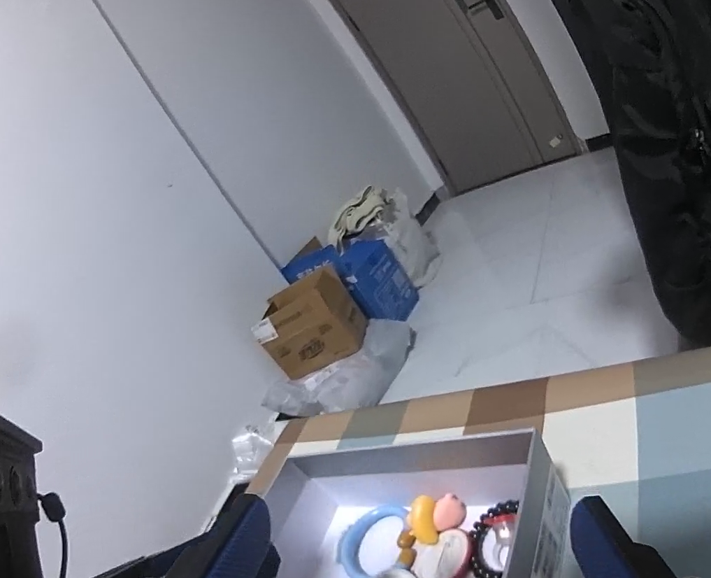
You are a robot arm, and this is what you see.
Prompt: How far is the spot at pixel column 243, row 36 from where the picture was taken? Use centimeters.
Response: Approximately 167.0 centimeters.

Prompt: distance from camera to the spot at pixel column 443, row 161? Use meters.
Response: Approximately 2.521 meters.

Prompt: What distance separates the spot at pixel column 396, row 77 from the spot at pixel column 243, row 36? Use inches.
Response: Approximately 39.0 inches.

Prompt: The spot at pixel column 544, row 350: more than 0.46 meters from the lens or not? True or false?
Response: True.

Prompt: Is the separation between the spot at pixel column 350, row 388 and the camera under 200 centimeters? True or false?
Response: True.

